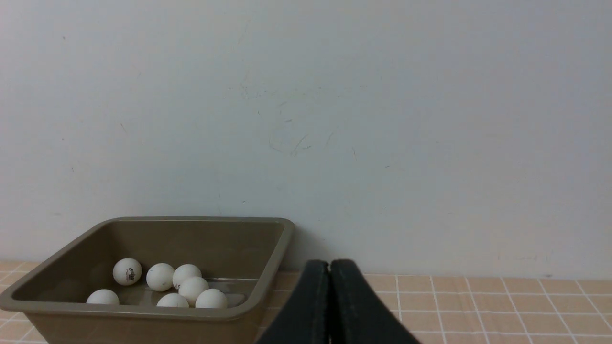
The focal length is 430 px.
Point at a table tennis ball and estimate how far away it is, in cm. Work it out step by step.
Position in the image: (128, 269)
Opposite edges: (127, 258), (127, 285)
Span in the image = 285 - 258 = 27 px
Physical span: about 3.9 cm
Depth = focal length * physical span / span in the image = 430 * 3.9 / 27 = 62.1 cm
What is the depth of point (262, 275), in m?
0.489
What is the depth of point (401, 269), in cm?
63.7
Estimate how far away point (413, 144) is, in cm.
57.0
